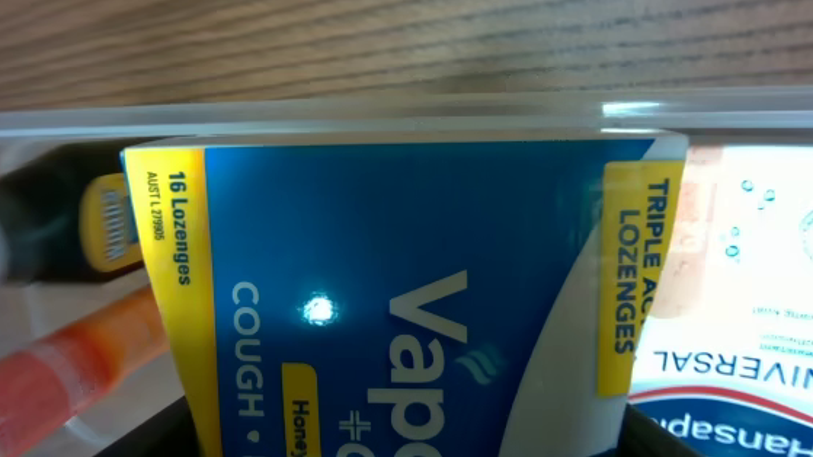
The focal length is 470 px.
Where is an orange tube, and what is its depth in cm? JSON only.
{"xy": [10, 402], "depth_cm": 13.7}
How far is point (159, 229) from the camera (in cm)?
6.7
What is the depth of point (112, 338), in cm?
16.5
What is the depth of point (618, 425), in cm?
6.9
